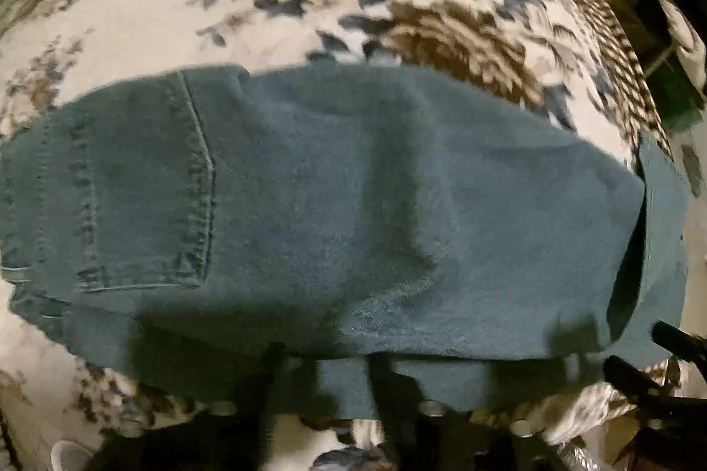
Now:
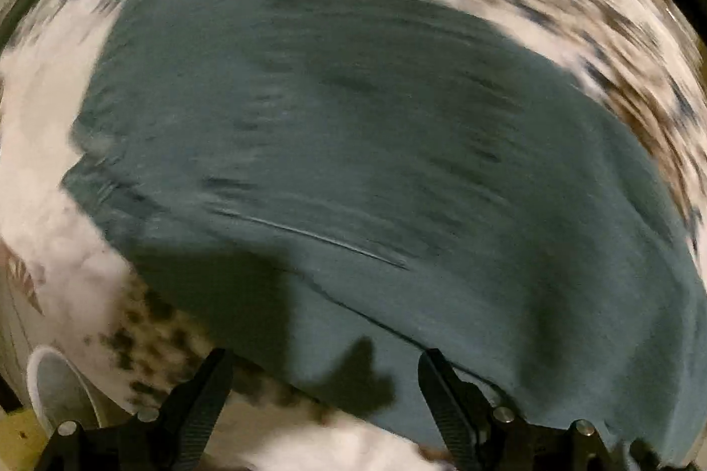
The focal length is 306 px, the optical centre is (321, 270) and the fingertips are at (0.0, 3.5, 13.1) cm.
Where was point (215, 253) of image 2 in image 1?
[103, 321]
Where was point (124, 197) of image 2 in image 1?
[44, 306]
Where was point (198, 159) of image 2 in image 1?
[68, 264]
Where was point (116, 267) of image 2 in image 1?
[62, 353]
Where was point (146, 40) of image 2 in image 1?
[17, 190]
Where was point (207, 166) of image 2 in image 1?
[74, 266]
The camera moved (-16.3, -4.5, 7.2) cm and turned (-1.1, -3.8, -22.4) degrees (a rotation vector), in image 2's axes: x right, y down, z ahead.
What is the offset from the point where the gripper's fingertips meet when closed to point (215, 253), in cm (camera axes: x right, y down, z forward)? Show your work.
Match in image 1: (103, 321)
Lens distortion: too large to triangulate
Depth ≈ 14.9 cm
Right of the camera ≈ -5.4 cm
Down from the camera ≈ -0.9 cm
From the fingertips = (right, down, depth) - fingertips = (-5.4, -0.9, 14.9) - (0.0, 3.5, 13.1) = (-5.4, -4.4, 1.8) cm
Is that point where the fingertips would close? no
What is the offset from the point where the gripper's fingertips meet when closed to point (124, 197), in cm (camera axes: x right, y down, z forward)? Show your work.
Match in image 1: (44, 306)
Lens distortion: too large to triangulate
Depth ≈ 15.3 cm
Right of the camera ≈ -11.9 cm
Down from the camera ≈ -4.4 cm
From the fingertips = (right, down, depth) - fingertips = (-11.9, -4.4, 15.3) - (0.0, 3.5, 13.1) = (-11.9, -7.9, 2.2) cm
Is that point where the fingertips would close? no
